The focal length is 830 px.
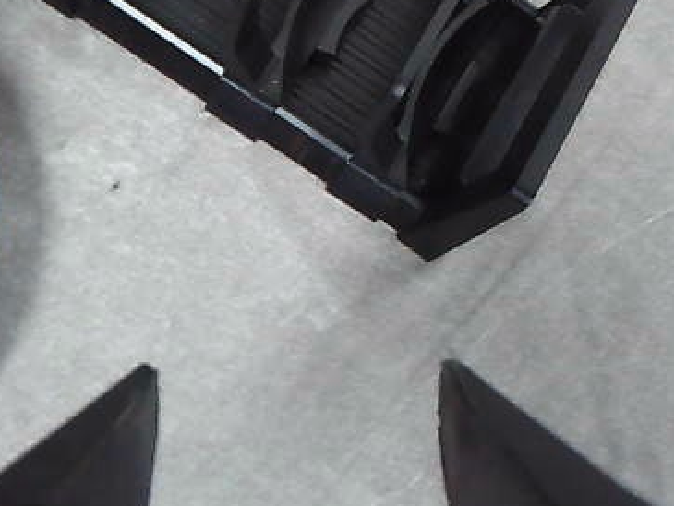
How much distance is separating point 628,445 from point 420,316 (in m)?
0.095

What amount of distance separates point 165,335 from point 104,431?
19.4 centimetres

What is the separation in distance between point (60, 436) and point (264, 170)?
0.727ft

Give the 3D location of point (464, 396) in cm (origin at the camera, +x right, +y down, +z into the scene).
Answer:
(1.6, 1.8, 11.0)

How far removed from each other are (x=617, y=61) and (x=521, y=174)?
0.495 ft

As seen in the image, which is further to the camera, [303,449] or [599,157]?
[599,157]

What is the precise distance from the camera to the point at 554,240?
0.344 metres

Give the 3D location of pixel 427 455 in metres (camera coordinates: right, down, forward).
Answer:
(0.032, 0.073, 0.309)

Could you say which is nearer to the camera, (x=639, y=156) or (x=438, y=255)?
(x=438, y=255)

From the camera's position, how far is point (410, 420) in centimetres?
31.0

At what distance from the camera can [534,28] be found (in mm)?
335

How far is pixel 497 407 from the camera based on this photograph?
0.351 feet

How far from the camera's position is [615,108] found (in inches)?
14.45

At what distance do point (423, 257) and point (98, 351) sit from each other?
0.126 meters

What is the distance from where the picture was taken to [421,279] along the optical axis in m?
0.323

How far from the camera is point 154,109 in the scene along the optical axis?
0.306m

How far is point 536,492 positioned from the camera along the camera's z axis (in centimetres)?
8.7

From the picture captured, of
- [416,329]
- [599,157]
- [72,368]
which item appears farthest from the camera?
[599,157]

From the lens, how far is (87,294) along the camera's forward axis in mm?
285

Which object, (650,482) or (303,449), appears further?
(650,482)

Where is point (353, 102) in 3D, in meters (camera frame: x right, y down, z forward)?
(0.007, -0.059, 0.323)

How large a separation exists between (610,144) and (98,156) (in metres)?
0.214

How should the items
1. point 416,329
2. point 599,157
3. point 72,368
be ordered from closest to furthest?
point 72,368 < point 416,329 < point 599,157
